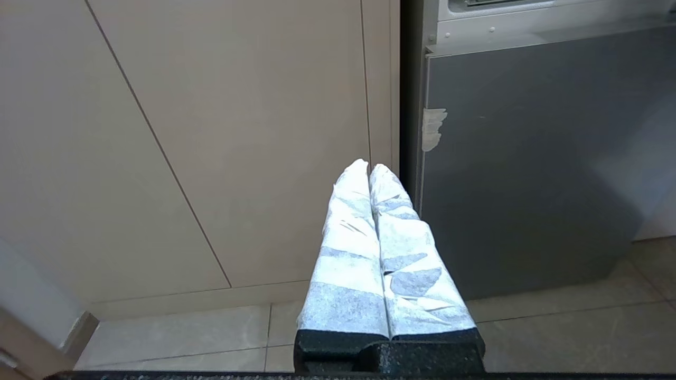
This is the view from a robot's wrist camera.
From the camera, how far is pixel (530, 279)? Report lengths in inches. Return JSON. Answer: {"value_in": 40.8}
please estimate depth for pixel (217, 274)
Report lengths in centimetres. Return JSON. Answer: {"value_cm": 103.8}
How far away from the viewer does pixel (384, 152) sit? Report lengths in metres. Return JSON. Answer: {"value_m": 0.799}
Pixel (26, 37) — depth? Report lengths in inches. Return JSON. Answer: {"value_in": 23.0}
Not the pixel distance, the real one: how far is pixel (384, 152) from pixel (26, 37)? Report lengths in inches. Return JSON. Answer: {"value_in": 27.3}
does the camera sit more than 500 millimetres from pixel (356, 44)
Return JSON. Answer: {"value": true}
